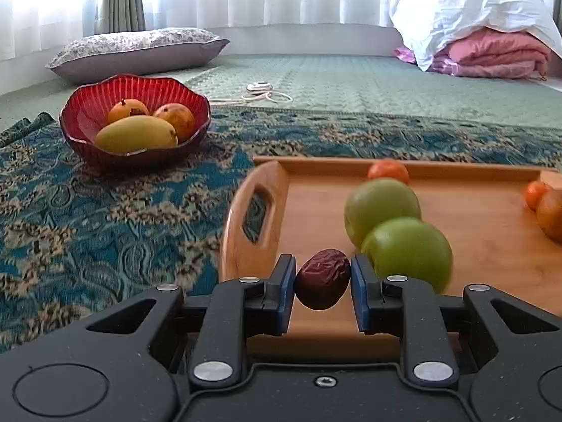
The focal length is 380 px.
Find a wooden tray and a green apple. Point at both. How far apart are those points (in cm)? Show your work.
Wooden tray: at (498, 244), depth ≈ 30.3 cm
Green apple: at (403, 246), depth ≈ 21.1 cm
Difference across the image ≈ 11.0 cm
Depth difference = 30.3 - 21.1 = 9.2 cm
Distance = sqrt(difference across the image^2 + depth difference^2) = sqrt(11.0^2 + 9.2^2) = 14.3 cm
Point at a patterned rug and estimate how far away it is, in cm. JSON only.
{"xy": [32, 244], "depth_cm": 27.3}
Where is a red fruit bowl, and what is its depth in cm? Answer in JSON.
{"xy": [82, 116], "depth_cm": 44.0}
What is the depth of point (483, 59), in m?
1.295
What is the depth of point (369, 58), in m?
1.627
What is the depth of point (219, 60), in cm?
150.1
